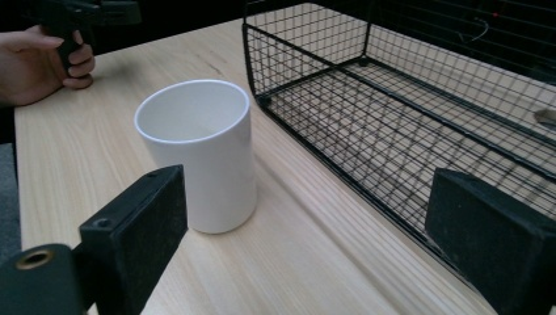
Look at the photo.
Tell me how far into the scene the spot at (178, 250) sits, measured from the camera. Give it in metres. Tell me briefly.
About 0.224 meters from the camera.

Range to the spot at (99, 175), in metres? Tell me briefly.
Roughly 0.286 meters.

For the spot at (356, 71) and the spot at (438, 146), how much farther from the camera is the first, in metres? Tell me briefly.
The spot at (356, 71) sits 0.129 meters further back.

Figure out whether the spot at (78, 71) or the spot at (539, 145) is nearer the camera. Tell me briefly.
Pretty sure it's the spot at (539, 145).

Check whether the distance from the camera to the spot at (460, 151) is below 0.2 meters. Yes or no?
No.

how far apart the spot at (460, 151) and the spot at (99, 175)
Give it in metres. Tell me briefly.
About 0.371 meters apart.

